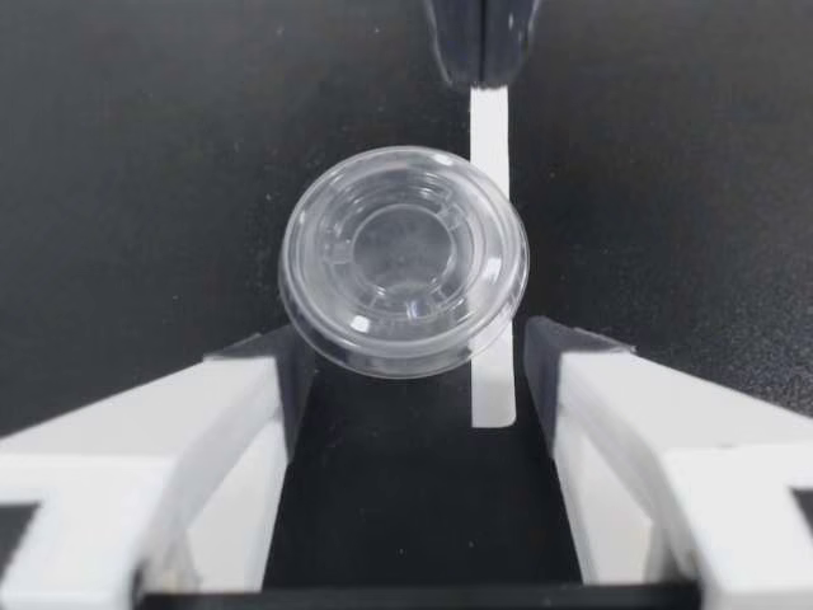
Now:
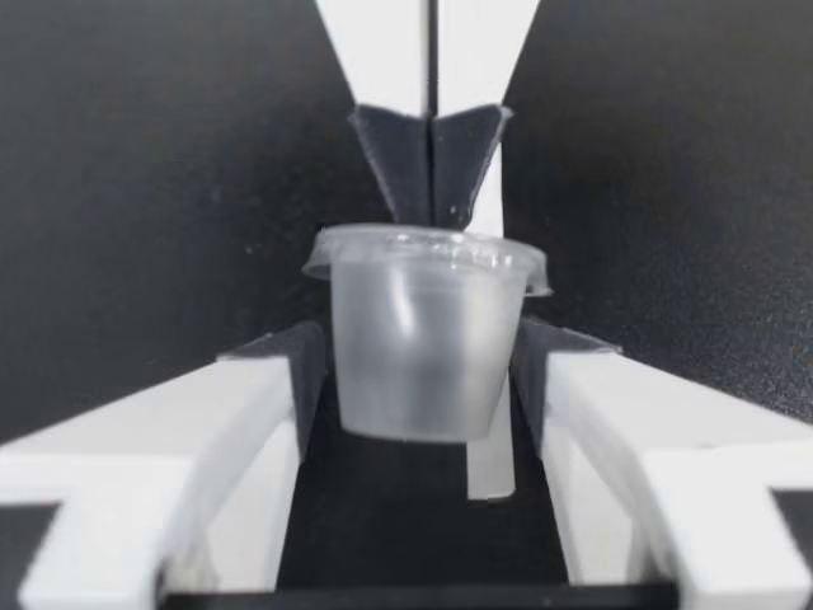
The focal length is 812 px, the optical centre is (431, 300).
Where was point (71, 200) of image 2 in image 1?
[101, 146]
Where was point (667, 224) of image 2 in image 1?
[663, 179]
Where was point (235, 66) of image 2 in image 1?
[258, 26]
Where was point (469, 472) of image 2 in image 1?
[472, 401]
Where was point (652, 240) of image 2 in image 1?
[648, 194]
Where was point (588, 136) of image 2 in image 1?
[591, 97]
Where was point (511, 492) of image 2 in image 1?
[511, 420]
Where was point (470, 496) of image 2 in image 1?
[473, 423]
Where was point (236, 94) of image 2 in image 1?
[258, 52]
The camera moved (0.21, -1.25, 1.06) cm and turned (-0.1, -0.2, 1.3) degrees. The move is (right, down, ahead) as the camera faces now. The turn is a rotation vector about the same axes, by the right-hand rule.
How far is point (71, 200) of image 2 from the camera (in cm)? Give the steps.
Same point in image 1: (101, 146)
Lens distortion: small
With the camera's turn undone = (101, 146) rotated by (0.1, 0.2, -1.3) degrees = (101, 152)
Shift in y = 152 - 200 = -48 px
Pixels from centre = 152 - 300 = -148 px
Depth = (focal length × move down - pixels from centre × move ahead) / shift = (812 × (-1.25) - (-148) × 1.06) / (-48) = (-1015 - (-156.88)) / (-48) = -858.12 / (-48) = 17.9 cm
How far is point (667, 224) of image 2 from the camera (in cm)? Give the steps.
Same point in image 1: (663, 179)
Lens distortion: small
With the camera's turn undone = (663, 179) rotated by (0.1, 0.2, -1.3) degrees = (663, 172)
Shift in y = 172 - 224 = -52 px
Pixels from centre = 172 - 300 = -128 px
Depth = (focal length × move down - pixels from centre × move ahead) / shift = (812 × (-1.25) - (-128) × 1.06) / (-52) = (-1015 - (-135.68)) / (-52) = -879.32 / (-52) = 16.9 cm
